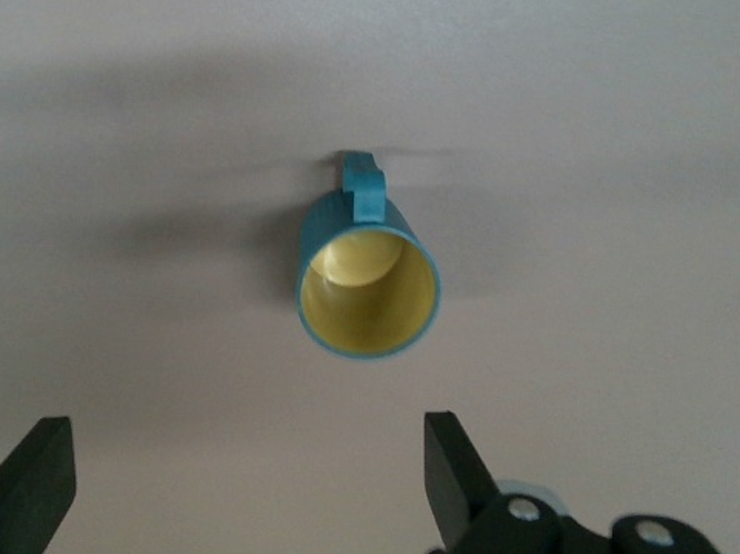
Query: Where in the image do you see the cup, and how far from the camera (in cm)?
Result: (x=368, y=280), 43 centimetres
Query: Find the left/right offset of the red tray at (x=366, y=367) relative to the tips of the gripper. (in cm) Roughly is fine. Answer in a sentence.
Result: I can't spot any red tray.
